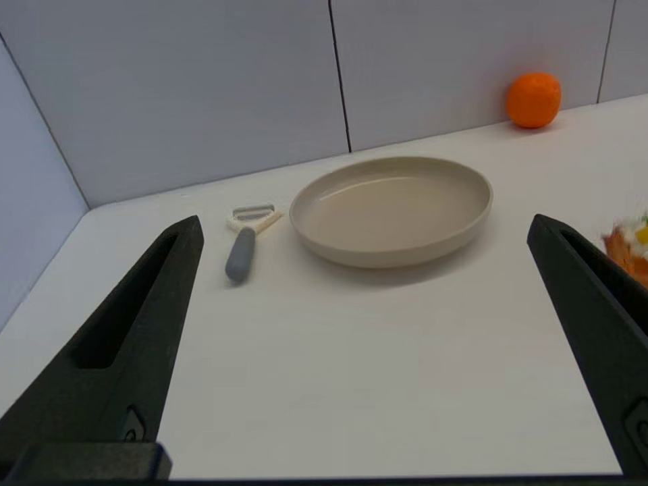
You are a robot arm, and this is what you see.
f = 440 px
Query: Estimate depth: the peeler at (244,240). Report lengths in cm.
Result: about 47 centimetres
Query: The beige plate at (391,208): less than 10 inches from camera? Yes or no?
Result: no
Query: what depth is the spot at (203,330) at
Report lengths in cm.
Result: about 38 centimetres
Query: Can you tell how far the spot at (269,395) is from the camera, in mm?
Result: about 308 millimetres
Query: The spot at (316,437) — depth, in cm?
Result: about 27 centimetres
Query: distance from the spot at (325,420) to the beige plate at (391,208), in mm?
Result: about 269 millimetres
